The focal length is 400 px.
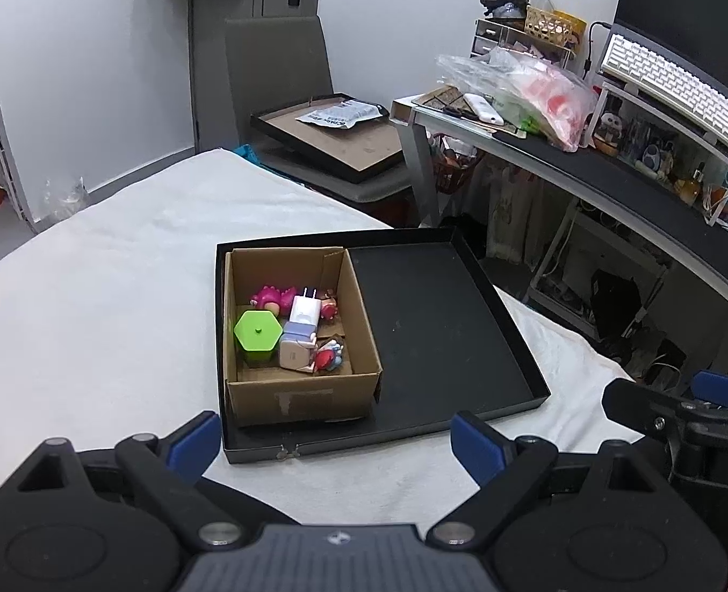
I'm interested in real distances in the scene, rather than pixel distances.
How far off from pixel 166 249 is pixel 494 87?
2.083 ft

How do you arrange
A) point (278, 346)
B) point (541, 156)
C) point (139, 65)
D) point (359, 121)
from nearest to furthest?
point (278, 346)
point (541, 156)
point (359, 121)
point (139, 65)

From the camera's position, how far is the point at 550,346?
22.03 inches

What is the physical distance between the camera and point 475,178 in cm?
109.5

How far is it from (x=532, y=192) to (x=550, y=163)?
34.0 cm

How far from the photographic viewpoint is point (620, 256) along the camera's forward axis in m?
0.92

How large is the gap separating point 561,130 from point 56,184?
5.578 ft

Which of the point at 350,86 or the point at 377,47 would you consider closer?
the point at 377,47

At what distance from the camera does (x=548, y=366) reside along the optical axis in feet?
1.74

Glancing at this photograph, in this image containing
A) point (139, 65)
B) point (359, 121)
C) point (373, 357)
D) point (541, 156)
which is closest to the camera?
point (373, 357)

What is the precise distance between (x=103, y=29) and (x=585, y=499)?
1861 millimetres

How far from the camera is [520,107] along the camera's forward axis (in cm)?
60.6

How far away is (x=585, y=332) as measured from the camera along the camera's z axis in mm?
907

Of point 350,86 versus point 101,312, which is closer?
point 101,312

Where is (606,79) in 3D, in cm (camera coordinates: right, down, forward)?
(45.9, -41.0, 56.7)

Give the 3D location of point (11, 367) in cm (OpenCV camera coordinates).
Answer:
(-50.1, 9.3, 39.7)

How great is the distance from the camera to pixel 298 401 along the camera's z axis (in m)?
0.38

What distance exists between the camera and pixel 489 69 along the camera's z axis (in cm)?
58.6

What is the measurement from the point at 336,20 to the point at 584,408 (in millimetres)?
1248

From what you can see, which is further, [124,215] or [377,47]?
[377,47]

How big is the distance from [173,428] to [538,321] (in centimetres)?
54.4

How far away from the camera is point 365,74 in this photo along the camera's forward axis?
112.3cm

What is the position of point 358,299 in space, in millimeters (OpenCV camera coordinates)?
(-7, 4, 456)
